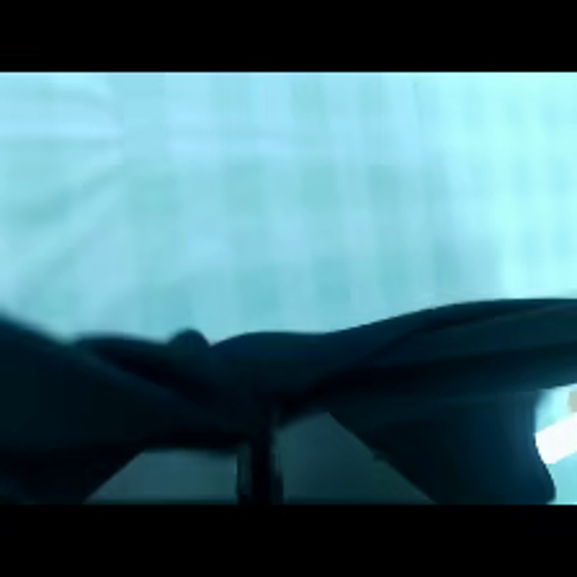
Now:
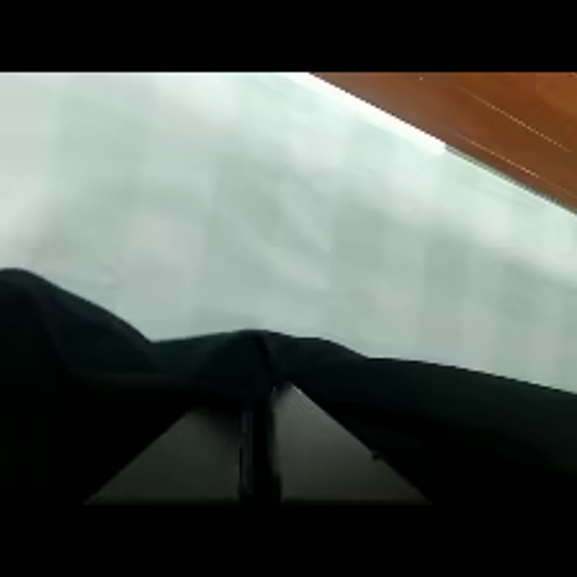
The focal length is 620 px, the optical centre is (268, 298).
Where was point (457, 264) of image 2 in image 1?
out of view
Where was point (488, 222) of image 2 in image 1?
out of view
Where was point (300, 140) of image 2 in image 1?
out of view
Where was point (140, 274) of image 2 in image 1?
out of view
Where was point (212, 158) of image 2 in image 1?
out of view
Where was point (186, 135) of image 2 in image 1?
out of view
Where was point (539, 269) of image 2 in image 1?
out of view
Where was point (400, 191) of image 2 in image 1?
out of view
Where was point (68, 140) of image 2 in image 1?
out of view
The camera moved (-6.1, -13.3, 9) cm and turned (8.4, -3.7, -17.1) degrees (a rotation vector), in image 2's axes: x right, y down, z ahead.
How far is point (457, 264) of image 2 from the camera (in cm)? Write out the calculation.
Match in image 1: out of view, so can't triangulate
Depth by eye ≈ 40.9 cm
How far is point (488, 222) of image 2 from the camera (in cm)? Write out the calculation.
Match in image 1: out of view, so can't triangulate
Depth by eye ≈ 42.9 cm
